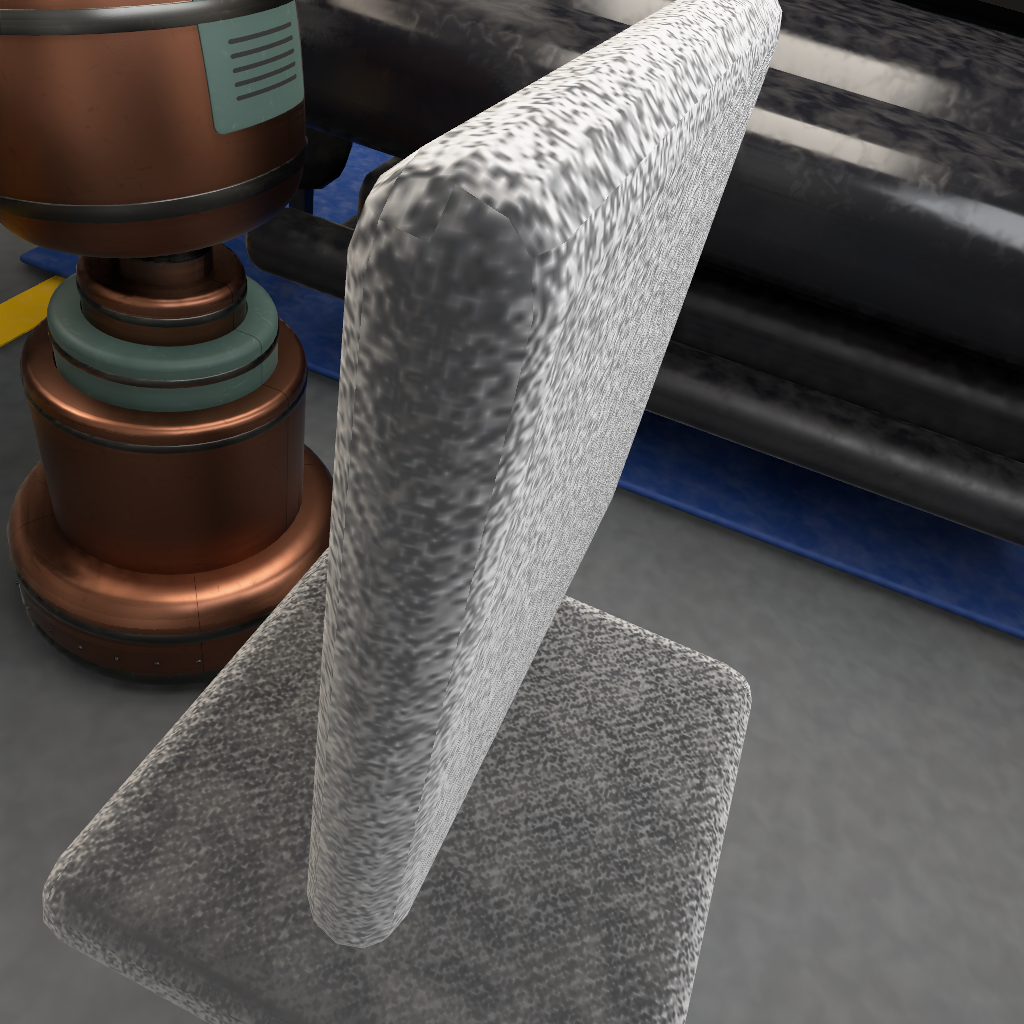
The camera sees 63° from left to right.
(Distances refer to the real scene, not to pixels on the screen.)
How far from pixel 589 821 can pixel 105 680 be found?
93.1 centimetres

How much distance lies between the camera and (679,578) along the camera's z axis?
173.6cm

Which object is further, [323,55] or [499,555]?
[323,55]

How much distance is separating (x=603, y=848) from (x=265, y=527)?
786 millimetres

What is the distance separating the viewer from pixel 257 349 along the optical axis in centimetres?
113.0

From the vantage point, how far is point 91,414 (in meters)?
1.064

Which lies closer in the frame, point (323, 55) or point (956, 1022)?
point (956, 1022)

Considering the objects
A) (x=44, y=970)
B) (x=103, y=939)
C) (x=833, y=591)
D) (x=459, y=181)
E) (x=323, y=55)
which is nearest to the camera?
(x=459, y=181)

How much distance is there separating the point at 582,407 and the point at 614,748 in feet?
1.657

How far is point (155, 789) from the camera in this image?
2.150 ft

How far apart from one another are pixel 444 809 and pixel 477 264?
327mm

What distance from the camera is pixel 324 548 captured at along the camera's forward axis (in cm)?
137.0

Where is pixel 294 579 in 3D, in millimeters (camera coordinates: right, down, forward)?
(-339, 105, 1312)

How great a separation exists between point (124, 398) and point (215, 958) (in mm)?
734

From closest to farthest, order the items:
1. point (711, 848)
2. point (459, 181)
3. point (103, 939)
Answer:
point (459, 181) < point (103, 939) < point (711, 848)

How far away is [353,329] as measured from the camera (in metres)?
0.223

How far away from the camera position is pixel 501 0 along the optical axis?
1.365 meters

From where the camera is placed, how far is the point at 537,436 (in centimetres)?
25.9

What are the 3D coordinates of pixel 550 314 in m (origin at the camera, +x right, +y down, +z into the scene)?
(0.010, -0.051, 0.216)

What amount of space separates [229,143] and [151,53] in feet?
0.370

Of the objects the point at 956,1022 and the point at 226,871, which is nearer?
the point at 226,871

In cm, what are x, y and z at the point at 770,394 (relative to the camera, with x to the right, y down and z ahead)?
(49.2, -22.4, 160.0)

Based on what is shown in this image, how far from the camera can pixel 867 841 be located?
1365 mm
